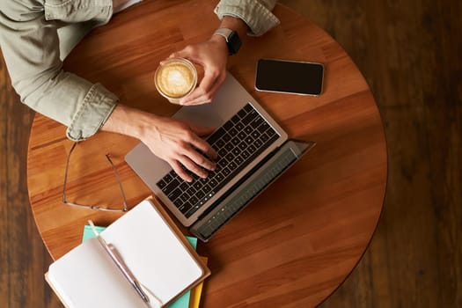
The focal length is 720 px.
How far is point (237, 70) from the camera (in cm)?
164.2
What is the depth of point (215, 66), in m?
1.57
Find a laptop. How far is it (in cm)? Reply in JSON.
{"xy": [234, 160], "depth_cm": 159.2}
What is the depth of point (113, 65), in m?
1.66
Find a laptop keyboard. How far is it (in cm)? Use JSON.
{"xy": [228, 160], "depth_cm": 159.4}
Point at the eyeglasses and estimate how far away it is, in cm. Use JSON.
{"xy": [93, 206], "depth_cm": 162.4}
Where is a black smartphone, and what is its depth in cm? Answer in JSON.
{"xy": [289, 77], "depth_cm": 163.4}
